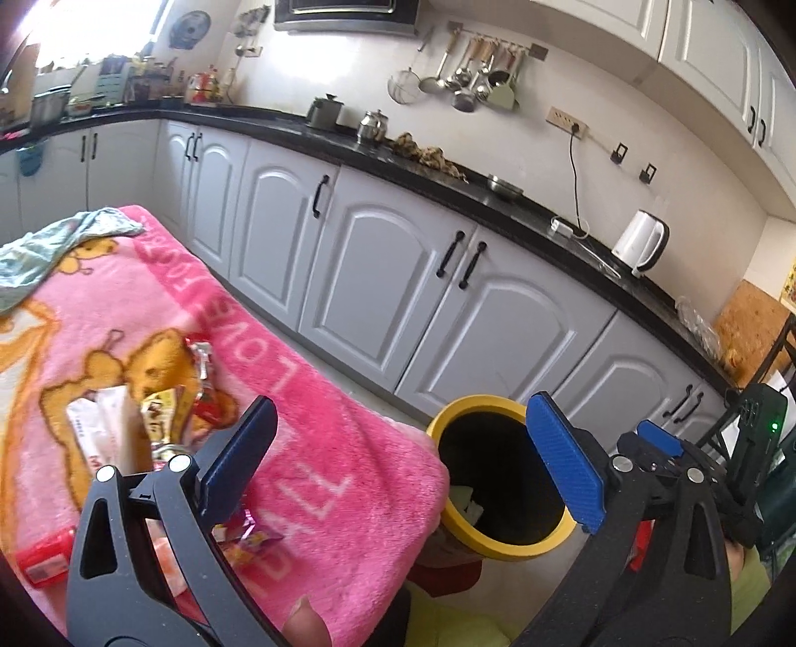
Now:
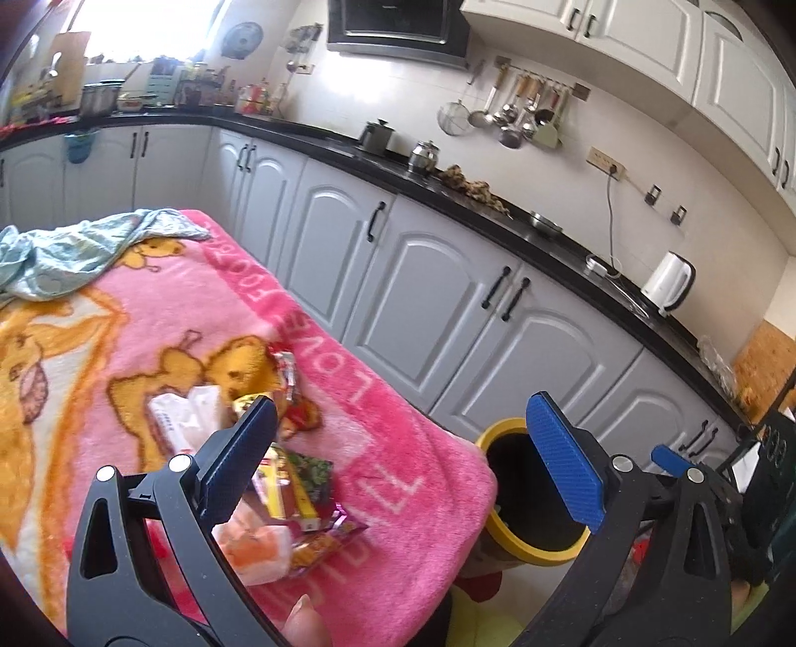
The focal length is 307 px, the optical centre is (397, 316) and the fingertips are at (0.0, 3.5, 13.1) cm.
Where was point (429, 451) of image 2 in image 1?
[359, 444]
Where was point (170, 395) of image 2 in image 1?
[82, 400]
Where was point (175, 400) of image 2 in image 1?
[86, 405]
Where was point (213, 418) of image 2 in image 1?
[119, 421]
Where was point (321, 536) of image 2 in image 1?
[230, 547]
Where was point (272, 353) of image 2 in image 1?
[189, 345]
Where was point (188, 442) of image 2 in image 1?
[96, 448]
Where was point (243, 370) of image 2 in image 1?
[159, 366]
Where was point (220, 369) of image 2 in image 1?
[138, 368]
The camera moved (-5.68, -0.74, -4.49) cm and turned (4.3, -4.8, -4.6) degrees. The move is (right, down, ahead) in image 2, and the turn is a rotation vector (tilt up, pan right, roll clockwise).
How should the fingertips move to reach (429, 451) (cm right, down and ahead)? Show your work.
Match in image 1: (359, 444)
Lens distortion: too large to triangulate
Estimated depth ≈ 30.2 cm
Right of the camera ≈ 3.4 cm
Down from the camera ≈ 14.3 cm
From the fingertips = (right, down, depth) - fingertips = (3.4, 14.3, 30.2) - (0.0, 3.5, 13.1) = (3.4, 10.8, 17.1) cm
Is that point where the fingertips would close? no
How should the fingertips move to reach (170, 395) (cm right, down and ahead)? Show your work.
Match in image 1: (82, 400)
Lens distortion: too large to triangulate
Estimated depth ≈ 19.9 cm
Right of the camera ≈ -19.0 cm
Down from the camera ≈ 6.6 cm
From the fingertips = (right, down, depth) - fingertips = (-19.0, 6.6, 19.9) - (0.0, 3.5, 13.1) = (-19.0, 3.1, 6.8) cm
Is that point where the fingertips would close? no
